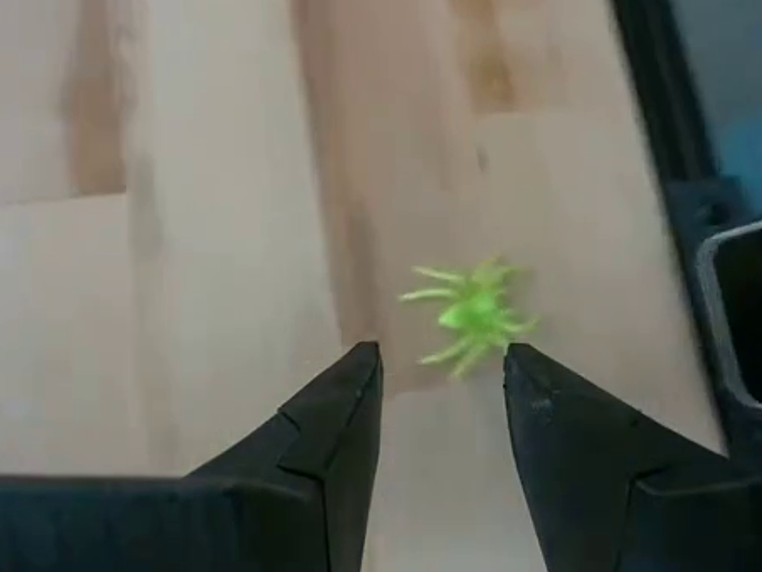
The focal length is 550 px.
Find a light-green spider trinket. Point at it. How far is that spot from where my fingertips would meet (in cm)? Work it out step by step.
Where the fingertips would meet: at (449, 372), depth ≈ 11.0 cm
Light-green spider trinket: at (471, 313), depth ≈ 13.5 cm
Forward = object depth - fingertip depth = 13.5 - 11.0 = 2.5 cm
Right of the fingertips ≈ 0.8 cm
Down from the fingertips ≈ -1.0 cm
Straight-line distance = √(forward² + right² + down²) = √(2.5² + 0.8² + (-1.0)²) = 2.8 cm
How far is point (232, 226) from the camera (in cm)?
13.1
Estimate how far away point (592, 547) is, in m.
0.070
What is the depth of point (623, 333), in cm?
14.5
